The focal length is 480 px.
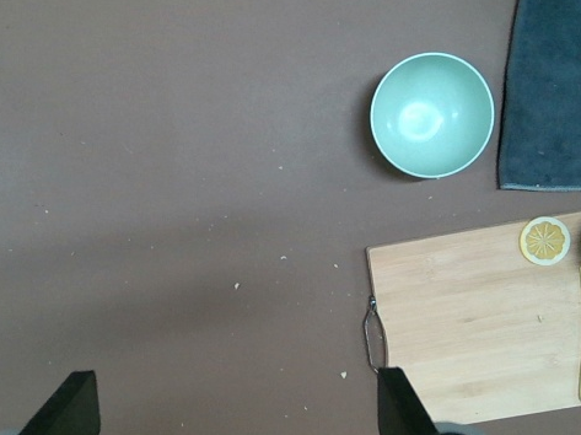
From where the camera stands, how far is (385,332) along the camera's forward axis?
58.0cm

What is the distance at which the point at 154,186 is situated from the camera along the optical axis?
56.1cm

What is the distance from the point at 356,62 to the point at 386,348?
1.127 ft

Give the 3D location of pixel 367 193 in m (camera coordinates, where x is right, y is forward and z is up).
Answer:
(0.092, 0.573, 0.029)

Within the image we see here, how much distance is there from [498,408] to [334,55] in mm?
470

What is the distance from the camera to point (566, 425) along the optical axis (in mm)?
604

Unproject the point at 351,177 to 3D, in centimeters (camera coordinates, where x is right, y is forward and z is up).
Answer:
(7.3, 57.0, 4.8)

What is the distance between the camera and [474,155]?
51.8 cm

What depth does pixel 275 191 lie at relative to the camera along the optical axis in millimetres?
568

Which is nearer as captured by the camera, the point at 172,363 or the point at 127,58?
the point at 127,58

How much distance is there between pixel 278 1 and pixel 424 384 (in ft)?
1.598

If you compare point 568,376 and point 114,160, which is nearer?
point 114,160

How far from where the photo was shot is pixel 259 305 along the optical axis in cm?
58.3

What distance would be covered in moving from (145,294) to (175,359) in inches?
3.51

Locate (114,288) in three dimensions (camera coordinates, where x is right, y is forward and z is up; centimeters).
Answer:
(-21.5, 57.4, -8.6)

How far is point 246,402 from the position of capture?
597 millimetres

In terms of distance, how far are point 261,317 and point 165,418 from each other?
17.8cm

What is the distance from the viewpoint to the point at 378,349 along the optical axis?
0.589 m

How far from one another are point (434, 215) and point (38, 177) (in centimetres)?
47.7

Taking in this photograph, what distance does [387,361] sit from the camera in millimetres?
585
